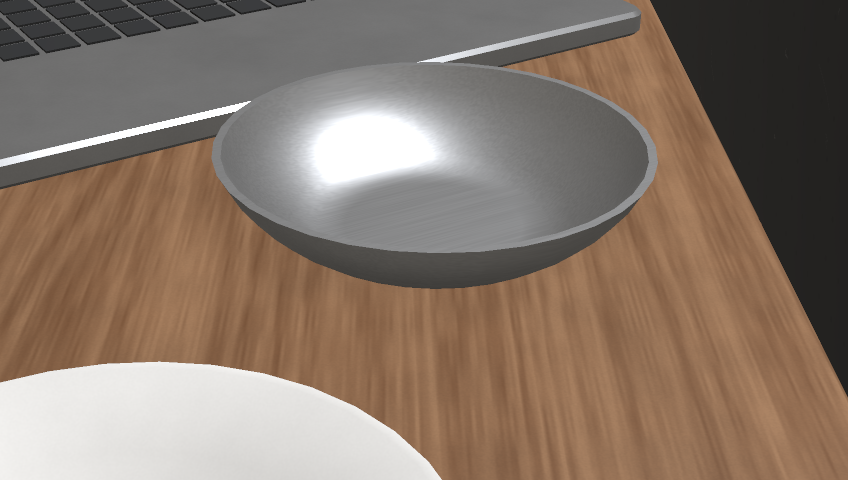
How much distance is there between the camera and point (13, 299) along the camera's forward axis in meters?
0.44

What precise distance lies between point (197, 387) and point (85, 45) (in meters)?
0.29

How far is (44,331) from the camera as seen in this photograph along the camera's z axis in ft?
1.39

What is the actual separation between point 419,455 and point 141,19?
360 mm

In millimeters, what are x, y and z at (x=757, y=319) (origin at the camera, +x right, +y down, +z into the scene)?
(107, 25, 435)

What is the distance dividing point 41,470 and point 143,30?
31.4 centimetres

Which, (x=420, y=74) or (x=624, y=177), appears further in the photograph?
(x=420, y=74)

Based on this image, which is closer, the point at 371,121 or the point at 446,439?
the point at 446,439

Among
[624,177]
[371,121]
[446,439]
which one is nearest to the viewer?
[446,439]

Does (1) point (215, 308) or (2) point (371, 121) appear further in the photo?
(2) point (371, 121)

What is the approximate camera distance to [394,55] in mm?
599

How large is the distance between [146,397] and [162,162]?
0.18 meters

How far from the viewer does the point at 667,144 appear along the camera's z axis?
550 mm

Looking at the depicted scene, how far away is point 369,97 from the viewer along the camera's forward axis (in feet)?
1.72

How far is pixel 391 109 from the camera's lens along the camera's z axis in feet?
1.72

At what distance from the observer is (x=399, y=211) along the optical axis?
1.600 feet

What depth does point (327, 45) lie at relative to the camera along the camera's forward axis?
60.9 centimetres

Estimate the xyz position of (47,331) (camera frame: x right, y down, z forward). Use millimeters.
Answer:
(-117, 29, 424)

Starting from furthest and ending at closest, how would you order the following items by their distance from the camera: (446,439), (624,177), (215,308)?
1. (624,177)
2. (215,308)
3. (446,439)

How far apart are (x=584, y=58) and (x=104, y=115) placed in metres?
0.22

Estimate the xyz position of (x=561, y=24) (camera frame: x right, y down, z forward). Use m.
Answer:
(0.064, -0.101, 0.636)

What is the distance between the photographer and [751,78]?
2.413ft

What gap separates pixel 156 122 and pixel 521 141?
0.14 meters
